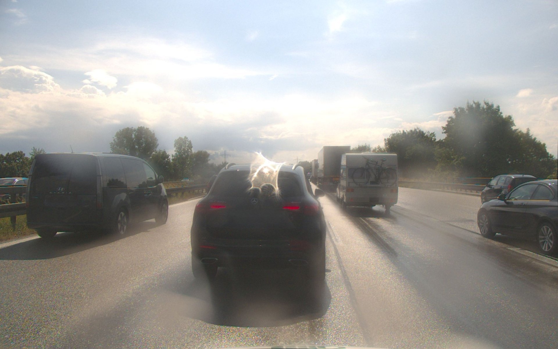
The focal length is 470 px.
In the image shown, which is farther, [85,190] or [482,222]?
[482,222]

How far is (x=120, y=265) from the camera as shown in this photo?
7.84 metres

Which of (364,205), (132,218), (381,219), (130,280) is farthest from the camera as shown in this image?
(364,205)

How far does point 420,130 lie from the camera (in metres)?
79.3

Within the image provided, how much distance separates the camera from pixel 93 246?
32.3 ft

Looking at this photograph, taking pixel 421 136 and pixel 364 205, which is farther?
pixel 421 136

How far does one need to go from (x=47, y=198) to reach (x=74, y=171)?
0.83 meters

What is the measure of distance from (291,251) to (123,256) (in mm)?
4493

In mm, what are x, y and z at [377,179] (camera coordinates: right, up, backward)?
(3825, -301, -19005)

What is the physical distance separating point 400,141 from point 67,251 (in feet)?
238

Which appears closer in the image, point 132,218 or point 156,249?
point 156,249

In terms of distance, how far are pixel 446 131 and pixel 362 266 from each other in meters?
48.4

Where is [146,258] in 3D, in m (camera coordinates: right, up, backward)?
(-2.51, -1.50, -8.56)

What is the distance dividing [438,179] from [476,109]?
9.86m

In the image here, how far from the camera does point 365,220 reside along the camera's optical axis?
19.2m

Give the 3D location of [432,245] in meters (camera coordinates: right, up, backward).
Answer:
(3.20, -1.52, -10.12)

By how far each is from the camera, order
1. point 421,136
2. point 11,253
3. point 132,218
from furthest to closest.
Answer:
1. point 421,136
2. point 132,218
3. point 11,253

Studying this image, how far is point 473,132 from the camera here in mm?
48501

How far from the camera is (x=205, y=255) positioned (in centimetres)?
587

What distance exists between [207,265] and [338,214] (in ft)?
42.3

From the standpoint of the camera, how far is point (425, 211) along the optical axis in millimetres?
19831

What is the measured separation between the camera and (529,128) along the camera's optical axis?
164 feet

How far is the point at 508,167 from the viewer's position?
47.2m
